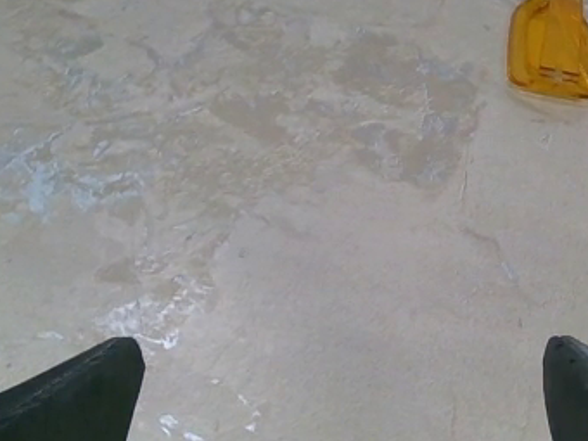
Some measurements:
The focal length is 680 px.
60 centimeters: is the spot at (2, 21) farther than that from the camera? No.
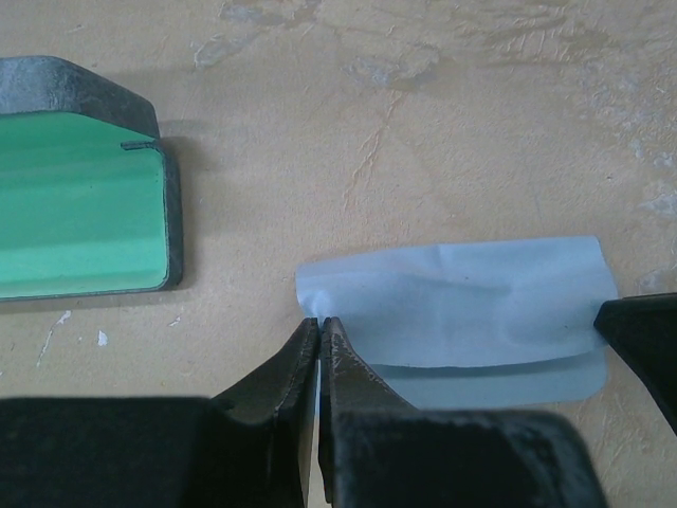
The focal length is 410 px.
25 centimeters: is the spot at (473, 116) farther than that from the camera? No.
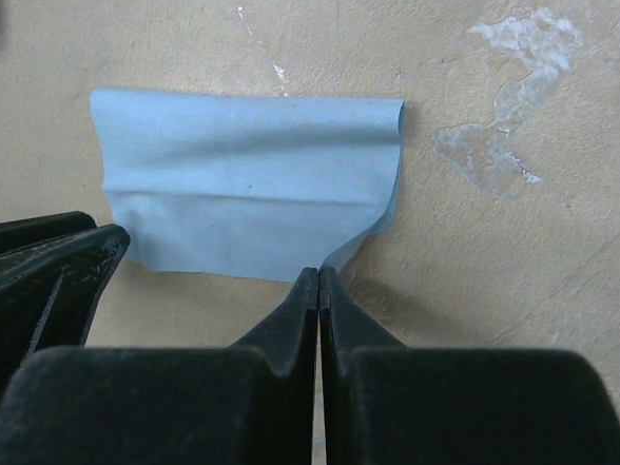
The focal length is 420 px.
30 centimeters: is the spot at (63, 283) farther than that from the camera? No.
